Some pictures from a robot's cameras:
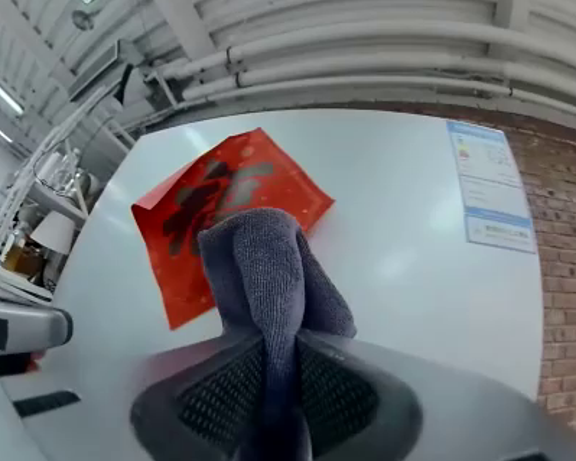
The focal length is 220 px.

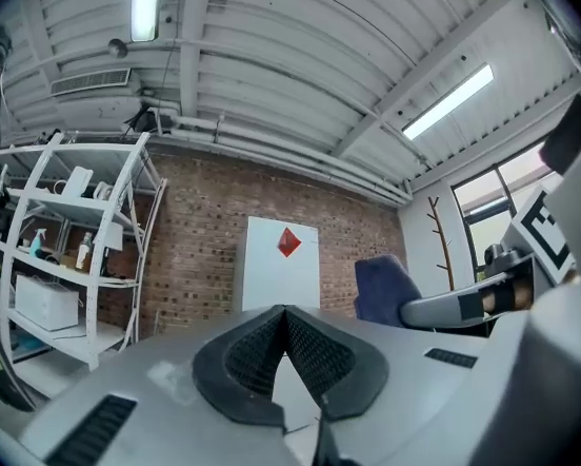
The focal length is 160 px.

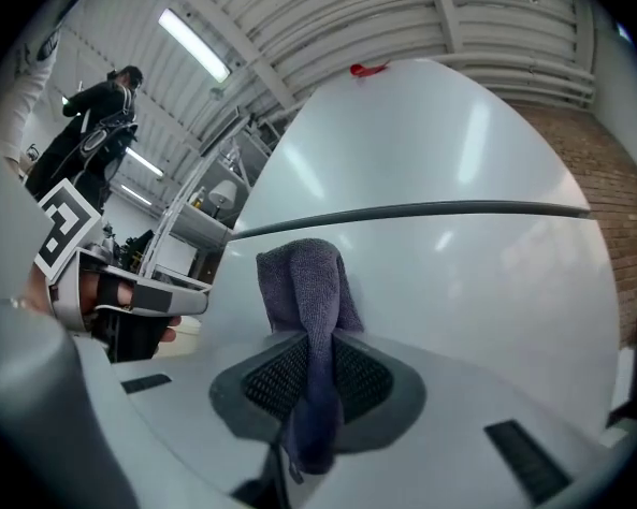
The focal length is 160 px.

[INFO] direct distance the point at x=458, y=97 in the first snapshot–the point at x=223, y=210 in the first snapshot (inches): 57.8
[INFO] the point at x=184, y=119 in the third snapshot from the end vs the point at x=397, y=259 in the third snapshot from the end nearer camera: point at x=397, y=259 in the third snapshot from the end
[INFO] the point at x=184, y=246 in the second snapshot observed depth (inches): 50.5
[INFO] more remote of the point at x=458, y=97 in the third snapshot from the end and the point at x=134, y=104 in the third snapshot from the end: point at x=134, y=104 in the third snapshot from the end
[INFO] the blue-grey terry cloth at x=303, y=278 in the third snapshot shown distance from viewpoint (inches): 4.2
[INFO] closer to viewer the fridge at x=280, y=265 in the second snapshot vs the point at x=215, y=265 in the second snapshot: fridge at x=280, y=265 in the second snapshot
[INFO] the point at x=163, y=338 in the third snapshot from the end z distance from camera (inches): 5.8
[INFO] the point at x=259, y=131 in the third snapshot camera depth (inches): 69.7
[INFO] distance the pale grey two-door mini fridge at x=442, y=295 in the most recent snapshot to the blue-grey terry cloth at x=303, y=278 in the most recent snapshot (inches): 3.9
